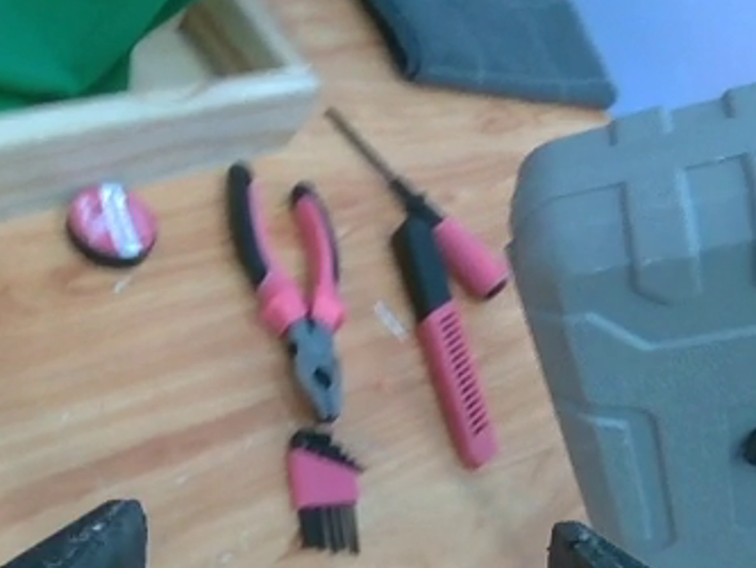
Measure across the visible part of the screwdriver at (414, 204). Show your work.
True span ~ 15.8 cm
Edges: (327, 117), (499, 289)
Apparent span = sqrt((499 - 327)**2 + (289 - 117)**2) = 243 px
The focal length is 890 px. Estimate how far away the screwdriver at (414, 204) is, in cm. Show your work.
Distance = focal length * true span / apparent span = 890 * 15.8 / 243 = 57.9 cm
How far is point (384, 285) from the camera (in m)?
0.520
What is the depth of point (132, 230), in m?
0.429
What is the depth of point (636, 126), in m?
0.211
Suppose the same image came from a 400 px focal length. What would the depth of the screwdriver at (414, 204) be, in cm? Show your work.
Distance = focal length * true span / apparent span = 400 * 15.8 / 243 = 26.0 cm
